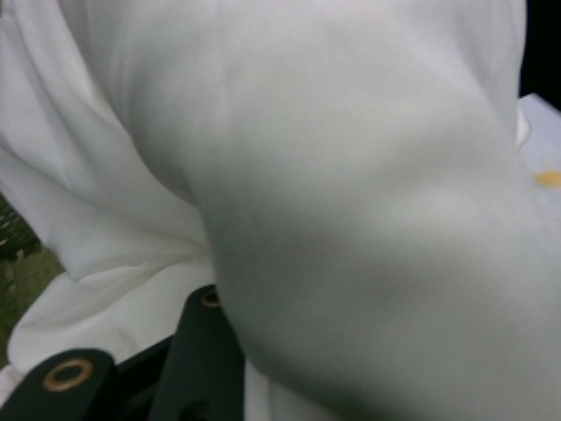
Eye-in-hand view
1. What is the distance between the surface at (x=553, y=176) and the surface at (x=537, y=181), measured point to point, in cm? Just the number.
3.1
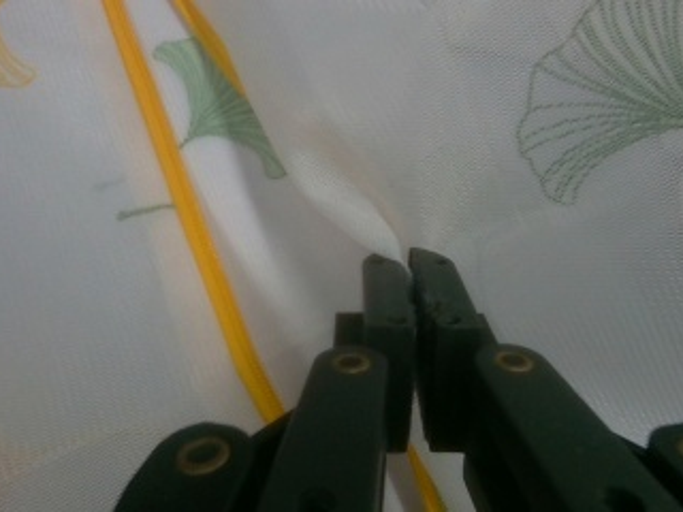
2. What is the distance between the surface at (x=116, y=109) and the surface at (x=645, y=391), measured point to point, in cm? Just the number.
16.3
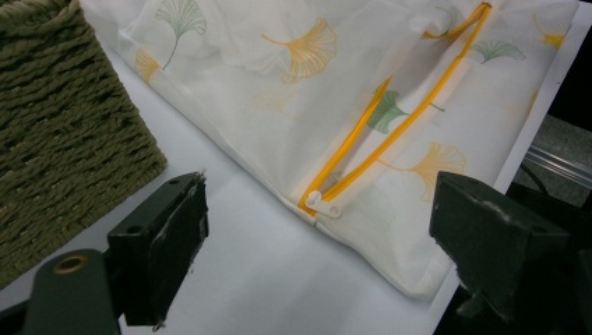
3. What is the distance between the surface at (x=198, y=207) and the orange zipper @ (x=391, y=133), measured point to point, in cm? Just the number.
17.5
